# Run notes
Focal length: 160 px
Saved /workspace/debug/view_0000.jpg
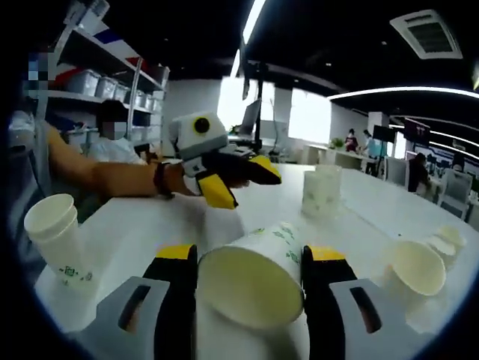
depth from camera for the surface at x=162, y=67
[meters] Approximately 2.43 meters
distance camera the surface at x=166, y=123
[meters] Approximately 4.00 meters
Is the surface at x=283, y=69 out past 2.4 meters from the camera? Yes
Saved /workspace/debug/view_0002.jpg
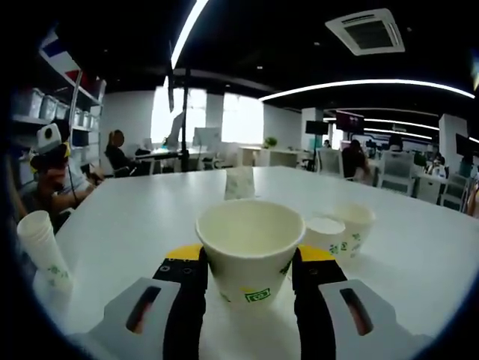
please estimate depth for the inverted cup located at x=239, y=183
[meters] Approximately 0.42 meters
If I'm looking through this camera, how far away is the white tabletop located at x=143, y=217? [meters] Approximately 0.31 meters
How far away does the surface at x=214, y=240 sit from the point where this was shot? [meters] Approximately 0.11 meters
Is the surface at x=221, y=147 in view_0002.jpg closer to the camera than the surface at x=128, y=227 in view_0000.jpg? No
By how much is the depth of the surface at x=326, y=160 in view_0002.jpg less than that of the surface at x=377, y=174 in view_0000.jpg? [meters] 0.84 meters
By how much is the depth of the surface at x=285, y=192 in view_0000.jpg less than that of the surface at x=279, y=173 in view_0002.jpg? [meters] 0.47 meters
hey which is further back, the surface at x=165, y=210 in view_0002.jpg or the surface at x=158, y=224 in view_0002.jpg The surface at x=165, y=210 in view_0002.jpg
